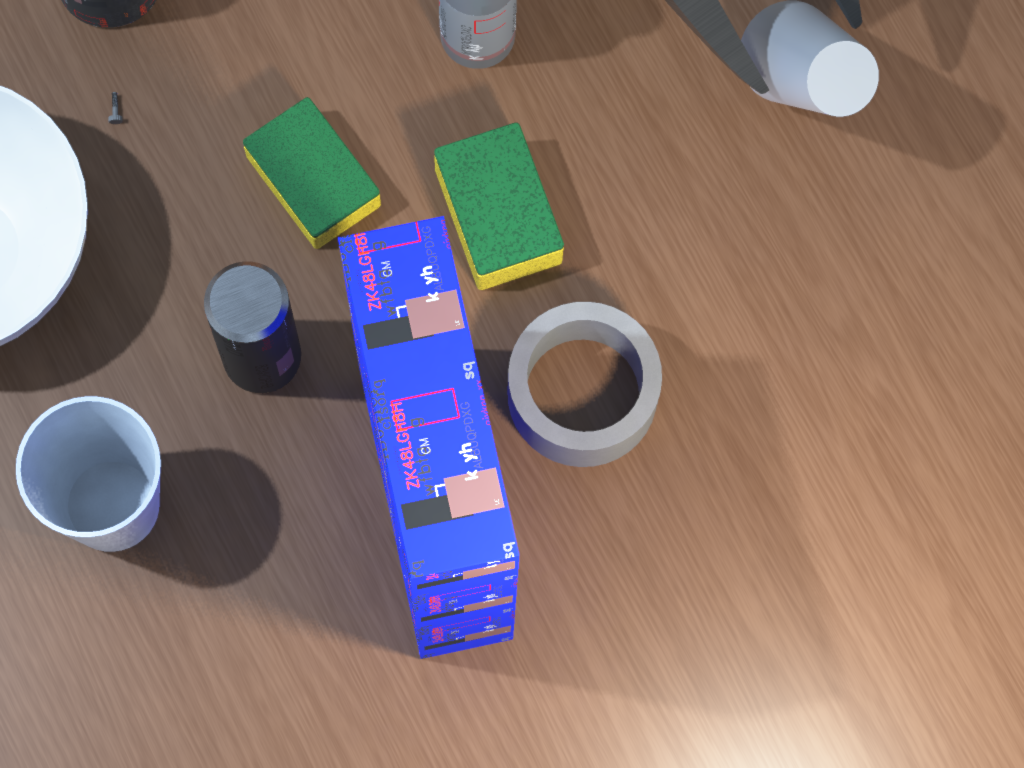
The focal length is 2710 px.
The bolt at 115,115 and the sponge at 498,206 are 0.27 m apart.
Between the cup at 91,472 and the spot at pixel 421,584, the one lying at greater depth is the cup at 91,472.
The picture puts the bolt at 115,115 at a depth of 1.86 m.
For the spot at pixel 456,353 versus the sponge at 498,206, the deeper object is the sponge at 498,206.
